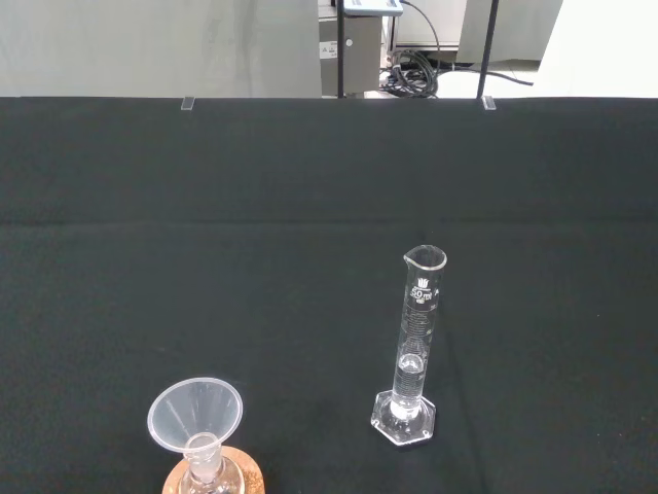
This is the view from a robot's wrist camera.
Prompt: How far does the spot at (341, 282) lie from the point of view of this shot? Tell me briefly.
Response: Roughly 721 millimeters.

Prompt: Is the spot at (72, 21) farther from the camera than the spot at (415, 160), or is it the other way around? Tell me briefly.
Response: The spot at (72, 21) is deeper.

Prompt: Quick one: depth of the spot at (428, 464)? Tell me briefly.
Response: It's roughly 550 millimeters from the lens.

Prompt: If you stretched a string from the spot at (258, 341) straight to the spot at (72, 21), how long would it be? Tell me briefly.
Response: About 1614 millimeters apart.

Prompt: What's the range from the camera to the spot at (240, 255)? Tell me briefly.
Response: 752 millimeters from the camera.

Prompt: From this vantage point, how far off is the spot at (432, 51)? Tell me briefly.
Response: I'd estimate 2596 millimeters.

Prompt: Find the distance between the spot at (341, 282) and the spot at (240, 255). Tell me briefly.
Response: ~129 millimeters

